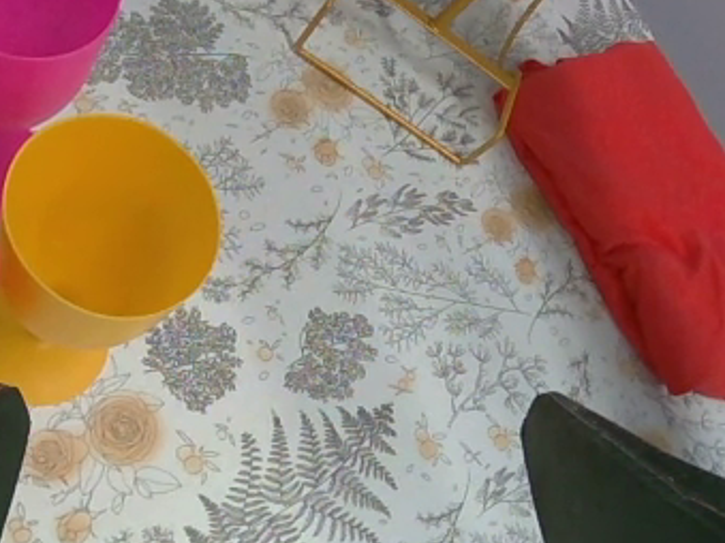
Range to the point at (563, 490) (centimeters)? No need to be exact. 13
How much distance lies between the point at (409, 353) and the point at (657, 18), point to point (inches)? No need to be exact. 20
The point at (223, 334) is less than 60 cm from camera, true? Yep.
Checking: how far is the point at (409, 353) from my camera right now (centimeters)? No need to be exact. 55
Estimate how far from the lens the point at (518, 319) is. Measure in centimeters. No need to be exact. 61
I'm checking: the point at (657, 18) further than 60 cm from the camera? Yep.
